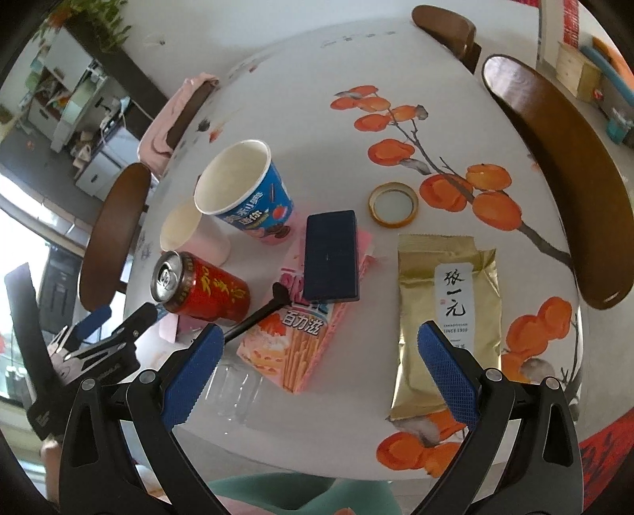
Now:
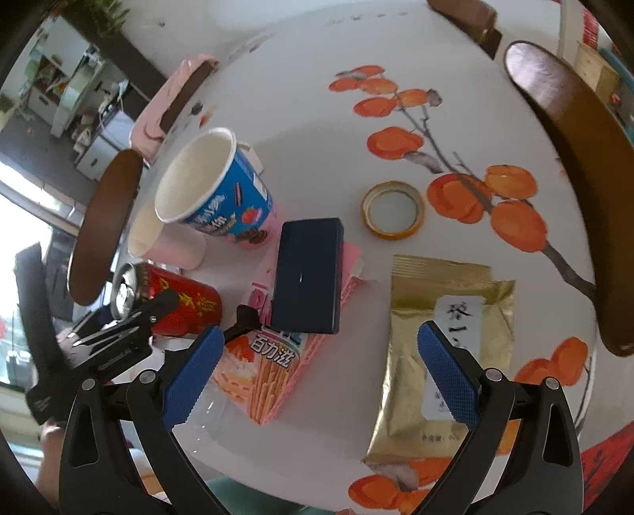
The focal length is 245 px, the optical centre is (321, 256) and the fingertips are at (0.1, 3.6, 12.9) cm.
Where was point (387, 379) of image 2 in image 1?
[402, 338]
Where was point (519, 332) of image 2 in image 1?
[506, 294]
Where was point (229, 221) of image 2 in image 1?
[263, 215]
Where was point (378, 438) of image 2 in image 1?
[399, 393]
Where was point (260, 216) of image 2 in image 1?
[285, 213]
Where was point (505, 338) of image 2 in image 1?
[493, 296]
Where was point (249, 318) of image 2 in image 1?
[283, 294]
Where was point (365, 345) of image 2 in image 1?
[380, 312]
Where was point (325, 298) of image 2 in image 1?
[348, 271]
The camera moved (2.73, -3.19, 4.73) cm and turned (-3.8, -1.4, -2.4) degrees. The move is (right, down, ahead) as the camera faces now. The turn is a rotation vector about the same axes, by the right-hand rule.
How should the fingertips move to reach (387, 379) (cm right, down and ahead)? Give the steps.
Same point in image 1: (402, 338)
Lens distortion: too large to triangulate
Estimated depth ≈ 17.5 cm
Right of the camera ≈ 5.3 cm
Down from the camera ≈ 9.9 cm
From the fingertips = (right, down, depth) - fingertips = (5.3, 9.9, 17.5) - (0.1, 3.6, 12.9) = (5.2, 6.3, 4.6) cm
Between the fingers? no
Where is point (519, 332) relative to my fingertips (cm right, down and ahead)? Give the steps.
Same point in image 1: (506, 294)
Lens distortion: too large to triangulate
Estimated depth ≈ 15.2 cm
Right of the camera ≈ 17.1 cm
Down from the camera ≈ 6.6 cm
From the fingertips = (right, down, depth) - fingertips = (17.1, 6.6, 15.2) - (0.1, 3.6, 12.9) = (17.0, 3.0, 2.3) cm
Between the fingers? no
